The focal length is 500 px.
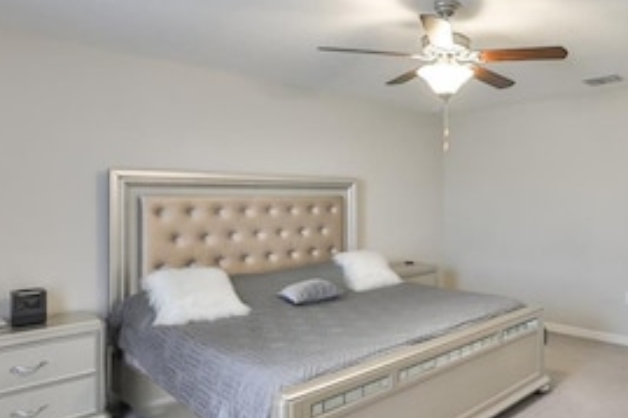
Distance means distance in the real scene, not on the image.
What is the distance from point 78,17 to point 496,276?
3872 mm

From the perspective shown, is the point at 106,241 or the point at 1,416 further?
the point at 106,241

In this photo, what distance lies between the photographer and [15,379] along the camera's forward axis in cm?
312

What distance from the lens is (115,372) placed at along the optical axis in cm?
363

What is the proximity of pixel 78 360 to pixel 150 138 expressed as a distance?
140 centimetres

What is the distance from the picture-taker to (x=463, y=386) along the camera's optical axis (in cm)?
263

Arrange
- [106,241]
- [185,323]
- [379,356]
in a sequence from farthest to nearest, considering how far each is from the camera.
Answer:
[106,241]
[185,323]
[379,356]

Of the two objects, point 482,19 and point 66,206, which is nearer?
point 482,19

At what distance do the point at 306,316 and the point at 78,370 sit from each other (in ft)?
3.90

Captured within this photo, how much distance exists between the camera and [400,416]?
2.39 metres

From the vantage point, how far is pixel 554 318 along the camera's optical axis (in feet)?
14.2

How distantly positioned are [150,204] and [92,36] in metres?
1.04

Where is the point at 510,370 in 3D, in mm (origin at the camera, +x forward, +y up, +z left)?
(2878, -981, -1217)

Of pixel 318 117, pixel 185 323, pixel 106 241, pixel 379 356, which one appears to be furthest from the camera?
pixel 318 117

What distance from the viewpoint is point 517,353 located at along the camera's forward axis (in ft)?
9.59

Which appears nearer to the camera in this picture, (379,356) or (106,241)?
(379,356)

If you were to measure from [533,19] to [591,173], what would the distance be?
213 cm

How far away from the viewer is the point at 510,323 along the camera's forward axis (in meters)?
2.88

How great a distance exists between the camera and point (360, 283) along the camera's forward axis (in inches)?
154

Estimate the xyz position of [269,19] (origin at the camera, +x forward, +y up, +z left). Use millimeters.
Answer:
(2808, 1000, 161)

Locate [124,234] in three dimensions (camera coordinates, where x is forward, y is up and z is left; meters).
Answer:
(3.68, -0.14, 1.04)

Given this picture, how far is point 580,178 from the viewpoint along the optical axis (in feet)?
13.3

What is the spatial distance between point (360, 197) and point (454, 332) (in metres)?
2.20
